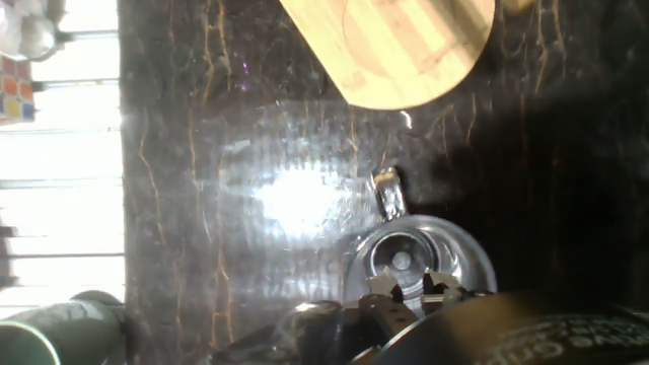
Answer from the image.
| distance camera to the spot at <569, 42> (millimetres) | 398 |
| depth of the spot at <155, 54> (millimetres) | 419 |
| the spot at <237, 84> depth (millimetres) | 414 |
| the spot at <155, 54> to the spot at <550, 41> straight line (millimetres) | 349 |
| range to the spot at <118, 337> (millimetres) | 415 |
